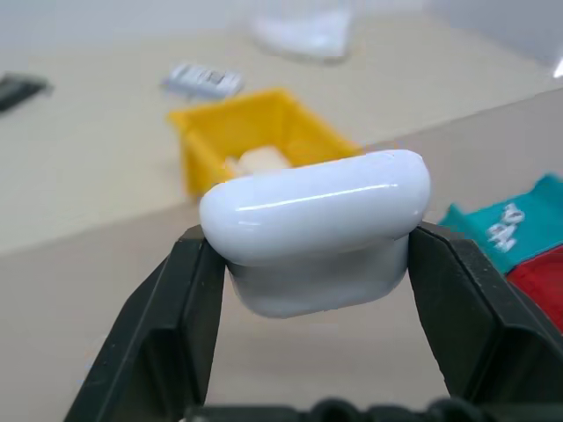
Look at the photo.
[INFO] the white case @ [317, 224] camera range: 7.4 cm
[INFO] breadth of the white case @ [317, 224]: 4.6 cm
